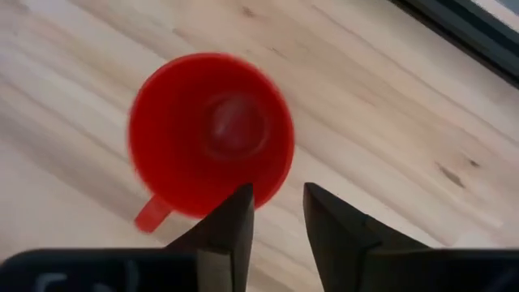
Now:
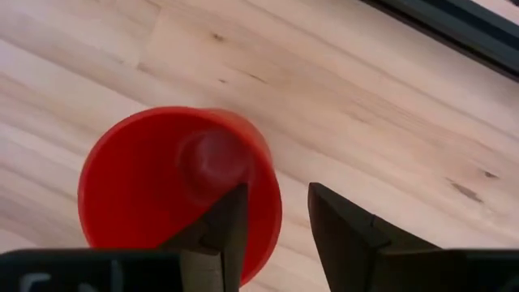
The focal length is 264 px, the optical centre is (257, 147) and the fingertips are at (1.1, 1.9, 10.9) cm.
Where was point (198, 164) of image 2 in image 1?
[219, 123]
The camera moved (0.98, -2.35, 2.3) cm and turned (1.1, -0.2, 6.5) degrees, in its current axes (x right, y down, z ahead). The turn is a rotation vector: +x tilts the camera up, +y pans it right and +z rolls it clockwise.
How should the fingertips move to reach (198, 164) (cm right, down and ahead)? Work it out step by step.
Same point in image 1: (219, 123)
Lens distortion: small
Corrected for the turn = (219, 123) rotated by (-1.1, 0.2, -6.5) degrees = (218, 132)
Disparity in y = 132 − 164 = -32 px
Pixels from centre = 132 − 147 = -15 px
Depth = (focal length × move down − pixels from centre × move ahead) / disparity = (264 × (-2.35) − (-15) × 2.3) / (-32) = (-620.4 − (-34.5)) / (-32) = -585.9 / (-32) = 18.3 cm
Right of the camera = (x − centre x) × depth / focal length = (198 − 257) × 18.3 / 264 = -4.1 cm
Down from the camera = (y − centre y) × depth / focal length = (164 − 147) × 18.3 / 264 = 1.2 cm
Offset = (right, down, depth) − fingertips = (-4.1, 1.2, 18.3) − (1.1, 1.9, 10.9) = (-5.2, -0.7, 7.4) cm
If I closed now, would that point be between the fingertips? no
